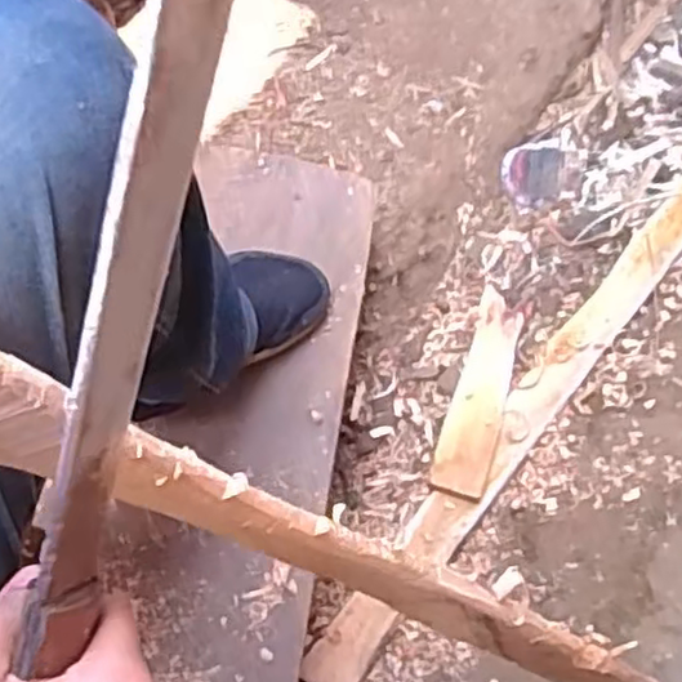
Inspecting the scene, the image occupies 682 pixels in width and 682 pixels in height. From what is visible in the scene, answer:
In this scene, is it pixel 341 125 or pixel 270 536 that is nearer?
pixel 270 536

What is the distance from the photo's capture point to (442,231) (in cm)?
108.0

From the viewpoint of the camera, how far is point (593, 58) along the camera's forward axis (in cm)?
119.5

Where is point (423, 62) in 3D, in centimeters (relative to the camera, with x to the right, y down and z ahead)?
(10.3, -34.1, 114.1)

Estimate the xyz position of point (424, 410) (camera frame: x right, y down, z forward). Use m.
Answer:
(0.097, 0.084, 1.007)

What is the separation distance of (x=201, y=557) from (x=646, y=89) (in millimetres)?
871

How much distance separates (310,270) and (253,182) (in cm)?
13.4

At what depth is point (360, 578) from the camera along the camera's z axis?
0.436 m

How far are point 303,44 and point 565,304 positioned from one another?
0.460m

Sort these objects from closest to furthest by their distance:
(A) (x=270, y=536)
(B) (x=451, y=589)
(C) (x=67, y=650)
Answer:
(C) (x=67, y=650), (A) (x=270, y=536), (B) (x=451, y=589)

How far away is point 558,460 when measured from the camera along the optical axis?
3.228 ft

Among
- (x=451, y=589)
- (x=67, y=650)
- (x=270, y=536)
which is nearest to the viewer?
(x=67, y=650)

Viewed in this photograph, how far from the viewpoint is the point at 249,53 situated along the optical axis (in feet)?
3.646

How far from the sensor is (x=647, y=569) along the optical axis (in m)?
0.882

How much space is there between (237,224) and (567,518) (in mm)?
473

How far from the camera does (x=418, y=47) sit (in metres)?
1.156

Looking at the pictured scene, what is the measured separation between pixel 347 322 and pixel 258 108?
0.358 metres

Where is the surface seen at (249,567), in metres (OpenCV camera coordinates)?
(-0.081, 0.201, 0.747)

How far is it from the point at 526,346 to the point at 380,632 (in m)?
0.373

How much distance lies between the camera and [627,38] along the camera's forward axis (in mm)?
1234

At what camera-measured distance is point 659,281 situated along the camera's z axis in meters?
1.085

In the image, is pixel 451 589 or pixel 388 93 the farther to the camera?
pixel 388 93

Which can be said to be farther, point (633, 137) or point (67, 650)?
point (633, 137)
